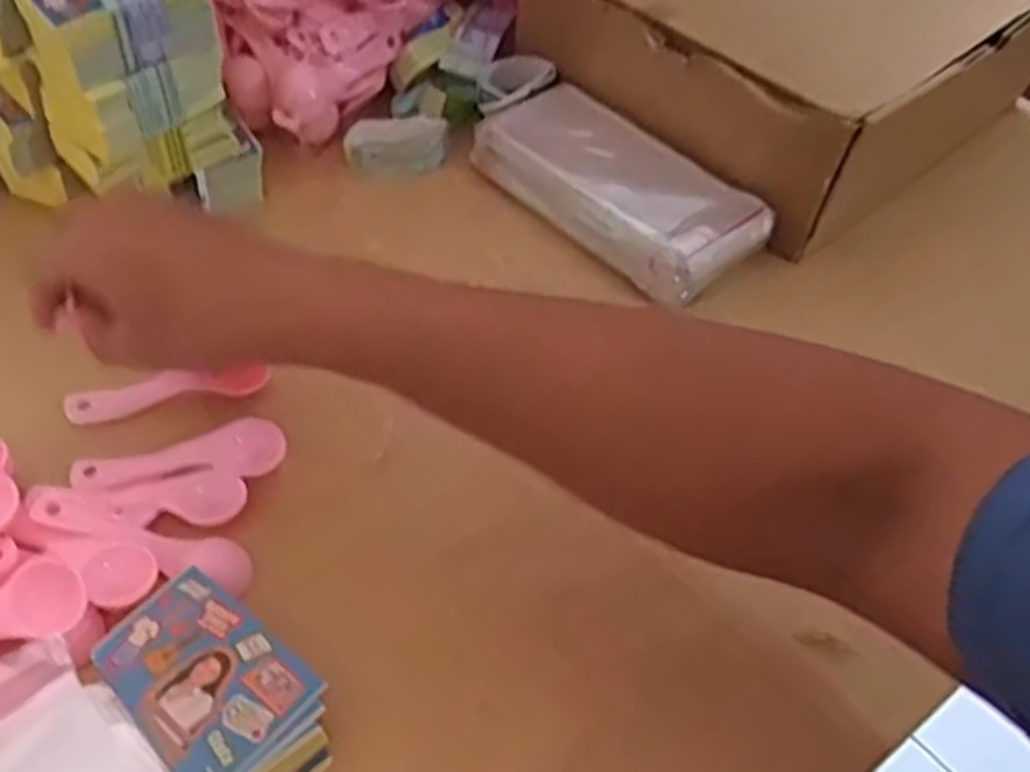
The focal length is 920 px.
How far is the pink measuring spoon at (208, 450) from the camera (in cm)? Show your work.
Edge pixels: (70, 470), (287, 445)
Physical size across the view ≈ 11.4 cm
Size in pixels = sqrt((287 - 70)^2 + (470 - 445)^2) = 218 px
Depth = focal length * physical size / size in pixels = 920 * 11.4 / 218 = 48.1 cm
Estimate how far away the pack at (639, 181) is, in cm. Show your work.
Edge pixels: (486, 116), (733, 267)
Physical size across the view ≈ 18.4 cm
Size in pixels = sqrt((733 - 486)^2 + (267 - 116)^2) = 289 px
Depth = focal length * physical size / size in pixels = 920 * 18.4 / 289 = 58.6 cm
